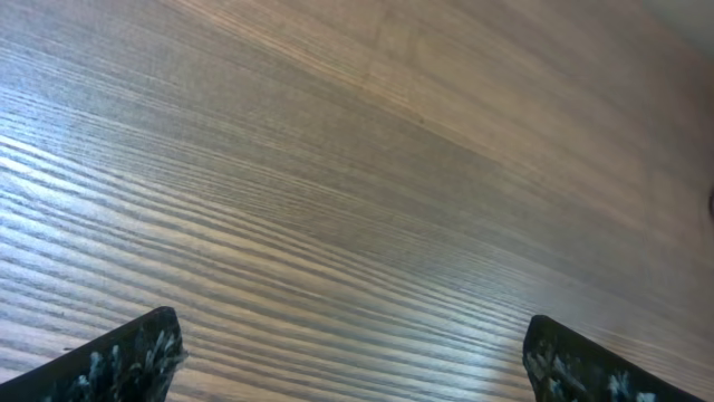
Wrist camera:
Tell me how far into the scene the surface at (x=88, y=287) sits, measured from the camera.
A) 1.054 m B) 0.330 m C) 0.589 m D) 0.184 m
D) 0.184 m
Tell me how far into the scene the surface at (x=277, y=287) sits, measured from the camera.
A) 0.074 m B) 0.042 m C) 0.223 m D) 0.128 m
C) 0.223 m
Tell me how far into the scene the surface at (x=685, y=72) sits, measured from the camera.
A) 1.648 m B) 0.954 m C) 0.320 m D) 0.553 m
D) 0.553 m
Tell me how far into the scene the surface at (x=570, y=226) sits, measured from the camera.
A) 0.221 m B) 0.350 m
B) 0.350 m
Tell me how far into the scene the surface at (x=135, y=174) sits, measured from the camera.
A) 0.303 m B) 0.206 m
B) 0.206 m
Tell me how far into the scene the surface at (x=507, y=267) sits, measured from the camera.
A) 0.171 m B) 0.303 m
B) 0.303 m
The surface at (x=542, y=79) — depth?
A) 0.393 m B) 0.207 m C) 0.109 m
A) 0.393 m
